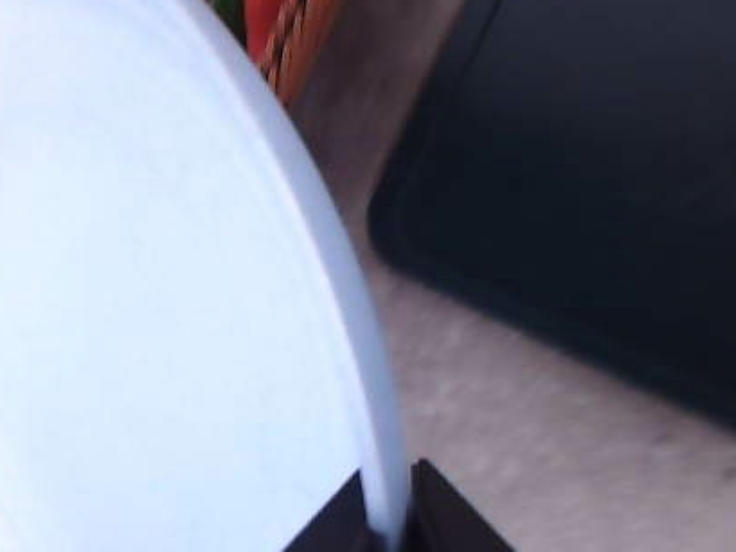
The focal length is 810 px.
**Question:** In this picture, how far from the camera is the spot at pixel x=15, y=401?
**Answer:** About 0.192 m

**Question:** In this picture, how far from the camera is the light-blue plate @ x=72, y=313?
**Answer:** About 0.172 m

**Question:** In this picture, how far from the camera is the spot at pixel x=96, y=6?
**Answer:** About 0.136 m

